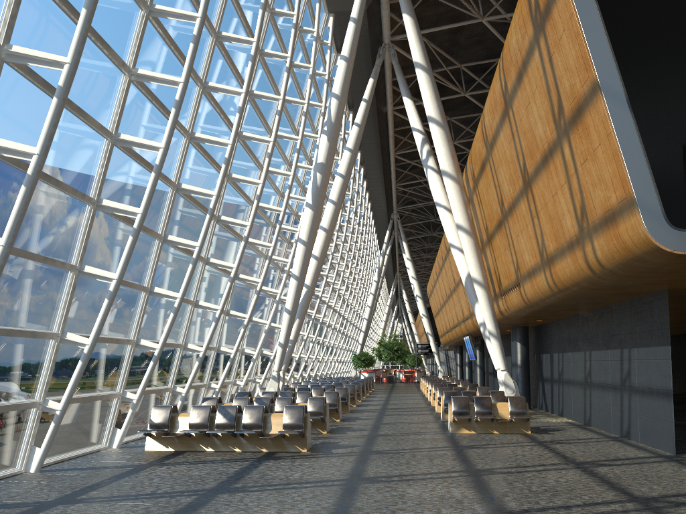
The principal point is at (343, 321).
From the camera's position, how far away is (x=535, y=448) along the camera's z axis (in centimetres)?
1161

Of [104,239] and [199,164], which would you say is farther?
[199,164]

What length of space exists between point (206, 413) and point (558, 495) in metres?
6.92

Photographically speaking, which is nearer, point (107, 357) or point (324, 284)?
point (107, 357)

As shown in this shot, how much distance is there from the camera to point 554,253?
37.7ft

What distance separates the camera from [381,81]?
26.9 meters

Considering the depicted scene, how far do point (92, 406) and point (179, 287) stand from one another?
3.73 metres

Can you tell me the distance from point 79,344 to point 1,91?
3.90 meters

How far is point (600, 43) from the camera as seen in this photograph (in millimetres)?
7768

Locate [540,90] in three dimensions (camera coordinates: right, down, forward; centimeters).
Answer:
(330, -386, 987)

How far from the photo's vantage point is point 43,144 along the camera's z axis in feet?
22.3

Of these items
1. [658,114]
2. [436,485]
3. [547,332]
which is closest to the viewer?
[436,485]

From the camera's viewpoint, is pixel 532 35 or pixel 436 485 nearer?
pixel 436 485

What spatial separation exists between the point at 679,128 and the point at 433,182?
9422 mm

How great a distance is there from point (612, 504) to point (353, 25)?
15.6 meters

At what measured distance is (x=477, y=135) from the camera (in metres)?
15.4

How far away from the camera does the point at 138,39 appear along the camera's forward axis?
973 centimetres

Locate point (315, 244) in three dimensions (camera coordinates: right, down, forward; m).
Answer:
(-0.99, -2.78, 21.49)

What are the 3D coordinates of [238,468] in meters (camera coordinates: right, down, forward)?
(-1.71, 2.41, 9.65)

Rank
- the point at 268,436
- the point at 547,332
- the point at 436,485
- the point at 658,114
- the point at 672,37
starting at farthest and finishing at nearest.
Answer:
the point at 547,332
the point at 658,114
the point at 672,37
the point at 268,436
the point at 436,485

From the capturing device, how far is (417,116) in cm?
2258

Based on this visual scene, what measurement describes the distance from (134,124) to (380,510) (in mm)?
7787

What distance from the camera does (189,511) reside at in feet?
22.3
